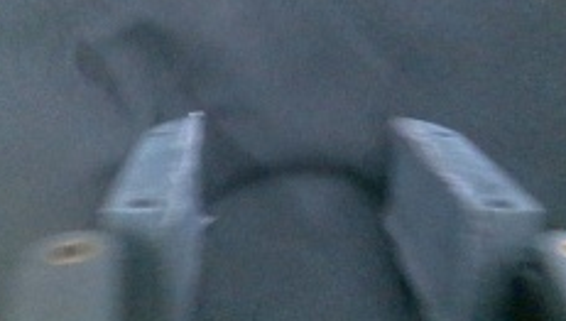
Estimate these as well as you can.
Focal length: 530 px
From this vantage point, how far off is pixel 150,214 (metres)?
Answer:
Around 0.072 metres.
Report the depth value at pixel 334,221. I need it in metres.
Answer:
Estimated at 0.115 metres.
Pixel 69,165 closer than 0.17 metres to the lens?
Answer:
yes
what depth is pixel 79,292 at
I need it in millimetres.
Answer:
I'd say 61 millimetres.
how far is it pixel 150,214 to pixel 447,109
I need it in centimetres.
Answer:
~7.9 centimetres
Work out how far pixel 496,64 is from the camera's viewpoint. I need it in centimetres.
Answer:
Looks like 12.9 centimetres.
